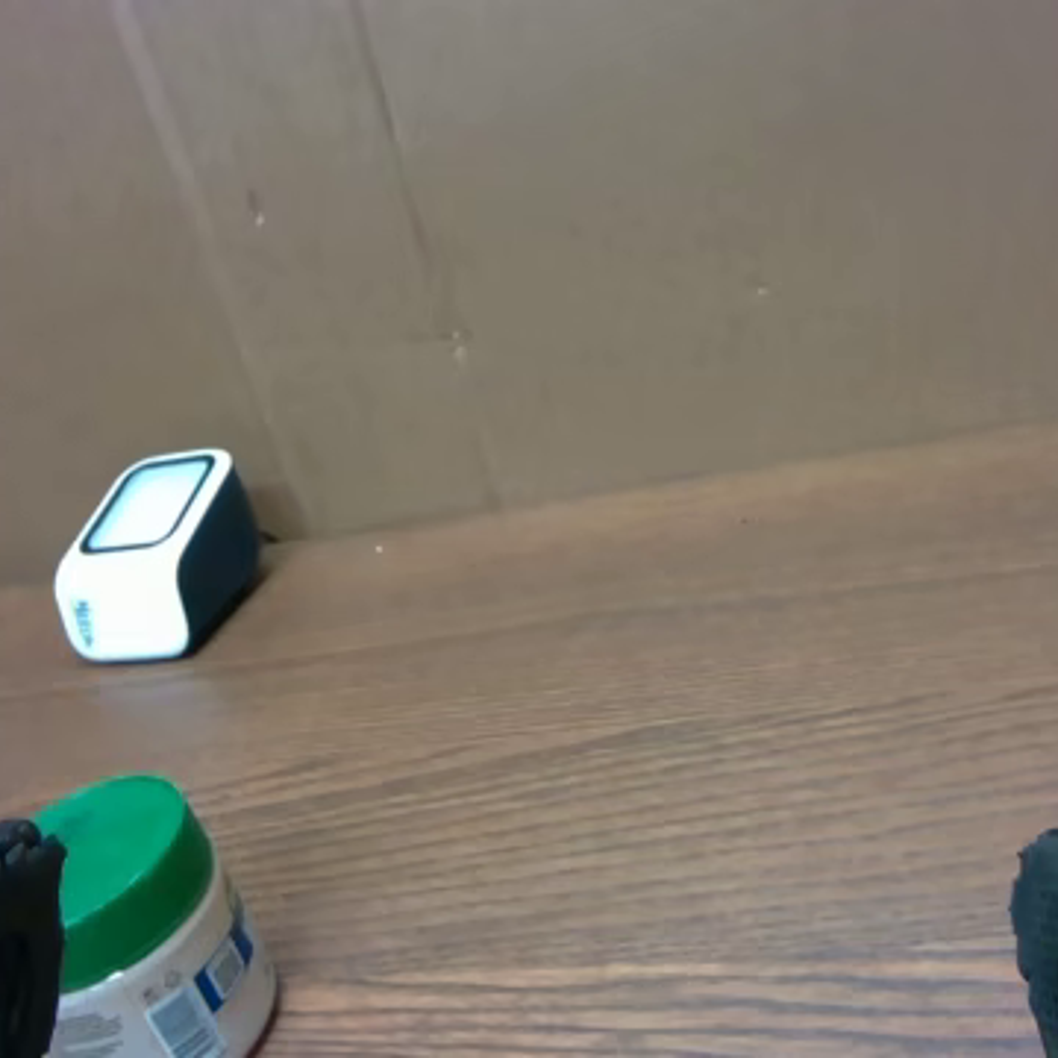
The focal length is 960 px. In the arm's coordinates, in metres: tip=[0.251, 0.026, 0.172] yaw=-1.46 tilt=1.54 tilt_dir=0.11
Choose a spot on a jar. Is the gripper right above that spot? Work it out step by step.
Jar: pixel (168, 980)
Where the gripper would land: below the image
Error right in the image ≈ -0.150 m
Error up in the image ≈ 0.119 m
Image right, in the arm's axes = (cos(yaw), sin(yaw)) = (cos(-1.46), sin(-1.46)) = (0.111, -0.994)
Image up, in the arm's axes = (-sin(yaw), cos(yaw)) = (0.994, 0.111)
Move = error right * image right + error up * image up = -0.150 * (0.111, -0.994) + 0.119 * (0.994, 0.111) = (0.102, 0.162) m
Target = tip + move = (0.251, 0.026) + (0.102, 0.162) = (0.353, 0.188) m
Distance to move = sqrt(0.102^2 + 0.162^2) = 0.191 m
Lined up (within 0.02 m)? 0.191 >= 0.02, so no
